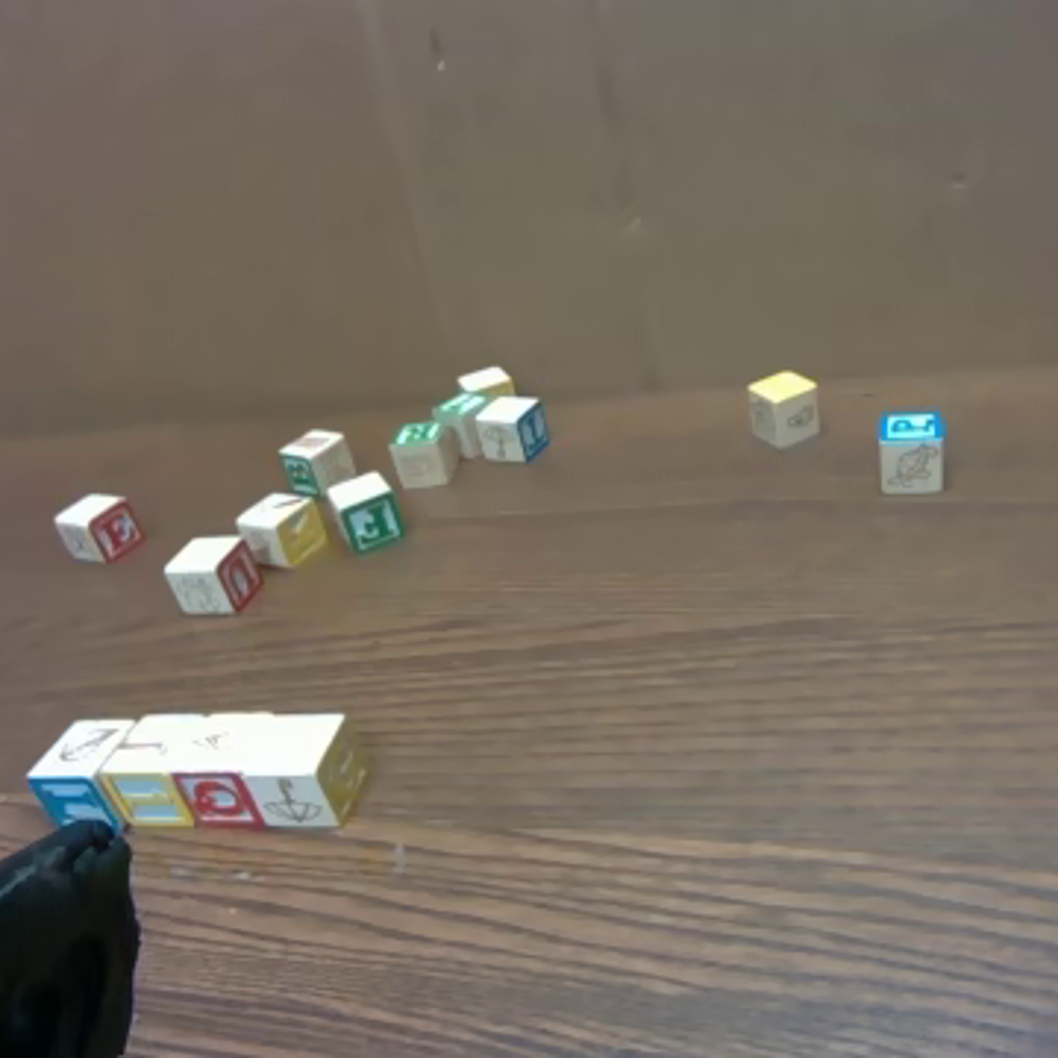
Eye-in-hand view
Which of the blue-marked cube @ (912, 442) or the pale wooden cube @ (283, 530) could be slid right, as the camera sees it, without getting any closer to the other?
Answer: The blue-marked cube.
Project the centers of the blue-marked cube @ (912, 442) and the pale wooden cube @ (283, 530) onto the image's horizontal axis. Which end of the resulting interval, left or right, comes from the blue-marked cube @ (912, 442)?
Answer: Right.
